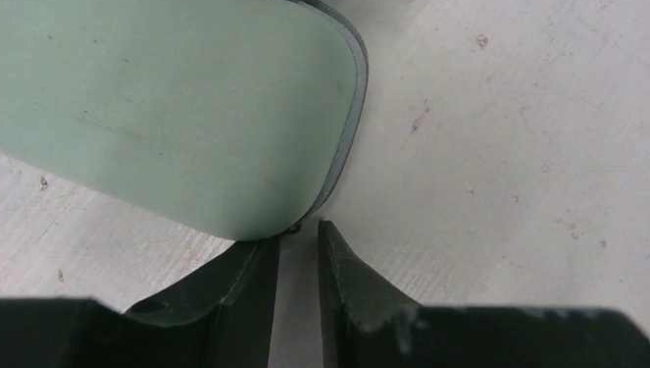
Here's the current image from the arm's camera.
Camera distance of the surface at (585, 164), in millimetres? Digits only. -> 165
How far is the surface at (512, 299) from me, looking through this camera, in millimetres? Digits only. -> 157
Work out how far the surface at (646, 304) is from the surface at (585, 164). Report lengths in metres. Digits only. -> 0.056
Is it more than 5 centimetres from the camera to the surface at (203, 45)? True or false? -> True.
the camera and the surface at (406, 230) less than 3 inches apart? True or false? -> False.
